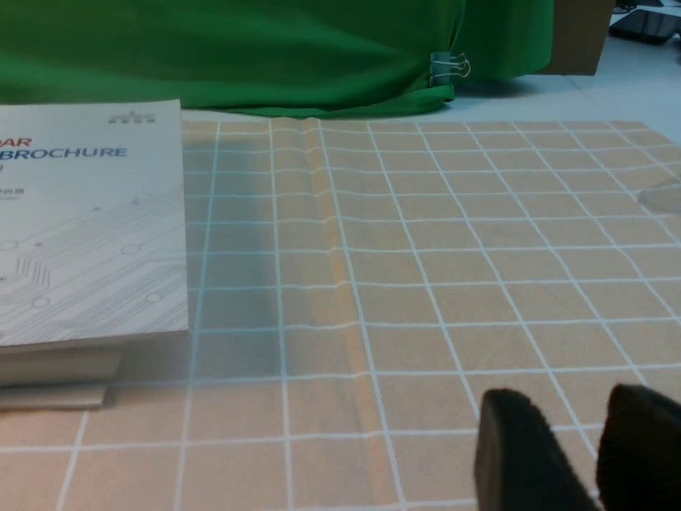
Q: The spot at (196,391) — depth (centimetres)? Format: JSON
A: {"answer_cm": 31}
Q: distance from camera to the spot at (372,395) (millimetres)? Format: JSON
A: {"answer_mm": 309}
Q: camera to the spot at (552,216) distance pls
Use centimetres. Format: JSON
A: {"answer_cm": 45}
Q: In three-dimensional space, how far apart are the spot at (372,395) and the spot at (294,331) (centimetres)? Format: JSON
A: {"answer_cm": 6}
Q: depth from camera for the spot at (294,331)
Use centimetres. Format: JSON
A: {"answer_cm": 35}
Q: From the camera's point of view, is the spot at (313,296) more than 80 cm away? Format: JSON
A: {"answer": false}
